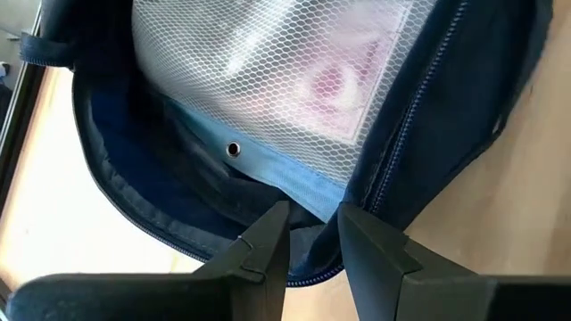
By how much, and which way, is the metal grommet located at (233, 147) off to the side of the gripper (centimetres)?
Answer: 5.2 centimetres to the left, more or less.
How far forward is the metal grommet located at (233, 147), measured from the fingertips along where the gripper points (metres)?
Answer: The metal grommet located at (233, 147): 0.114 metres.
